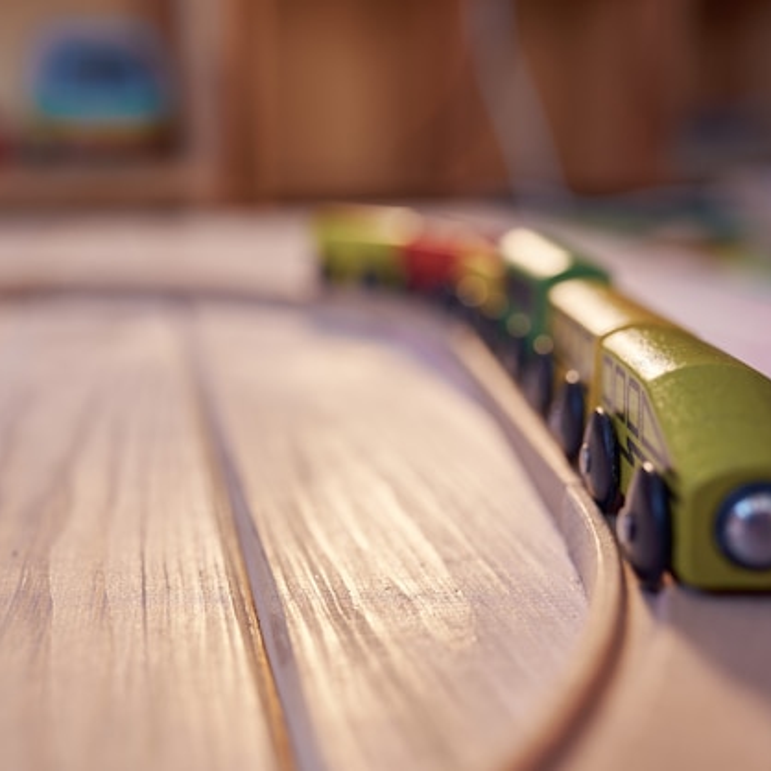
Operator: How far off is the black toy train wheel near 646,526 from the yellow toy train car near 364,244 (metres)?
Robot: ~0.453 m
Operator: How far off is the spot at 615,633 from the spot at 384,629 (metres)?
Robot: ~0.044 m
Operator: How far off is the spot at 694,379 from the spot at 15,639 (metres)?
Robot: ~0.137 m
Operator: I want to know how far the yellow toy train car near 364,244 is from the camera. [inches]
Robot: ~30.2 in
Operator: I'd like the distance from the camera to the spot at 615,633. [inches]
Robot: ~12.2 in
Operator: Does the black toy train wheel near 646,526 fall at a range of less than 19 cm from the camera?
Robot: no
